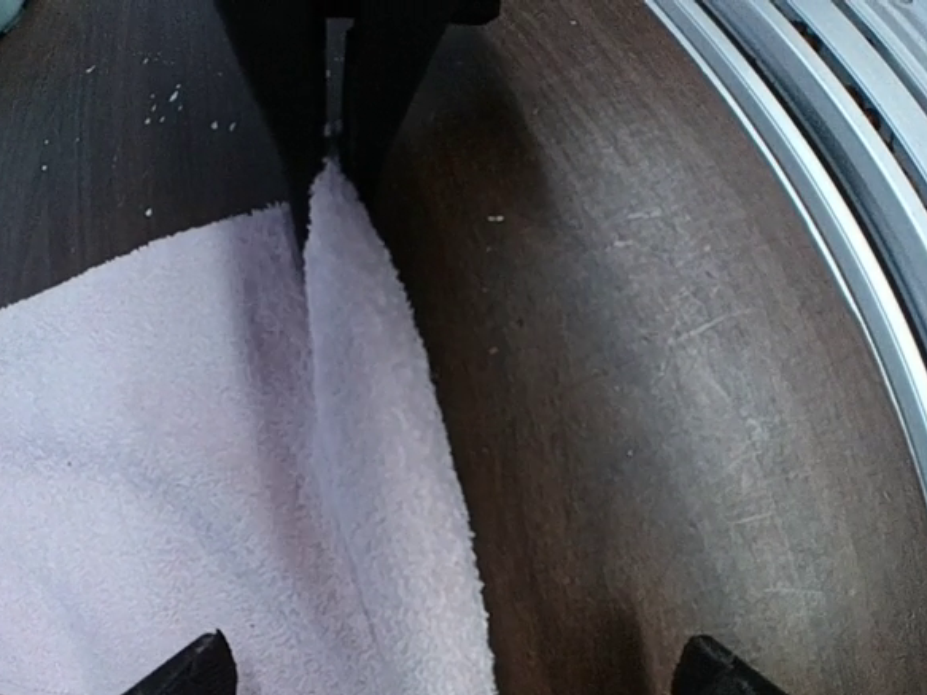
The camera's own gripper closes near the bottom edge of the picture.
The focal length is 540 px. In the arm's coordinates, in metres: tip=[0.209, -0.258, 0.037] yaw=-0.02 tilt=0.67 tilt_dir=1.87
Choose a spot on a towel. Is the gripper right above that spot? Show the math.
Towel: pixel (186, 444)
Going straight down, the gripper lands at: (484, 639)
Offset right in the image ≈ -0.086 m
Offset up in the image ≈ 0.048 m
Image right, in the arm's axes = (cos(yaw), sin(yaw)) = (cos(-0.02), sin(-0.02)) = (1.000, -0.020)
Image up, in the arm's axes = (-sin(yaw), cos(yaw)) = (0.020, 1.000)
Move = offset right × image right + offset up × image up = -0.086 × (1.000, -0.020) + 0.048 × (0.020, 1.000) = (-0.085, 0.050) m
Target = tip + move = (0.209, -0.258) + (-0.085, 0.050) = (0.124, -0.208) m
Length of the move = √((-0.085)² + 0.050²) = 0.099 m
Lined up (within 0.02 m)? 0.099 ≥ 0.02, so no
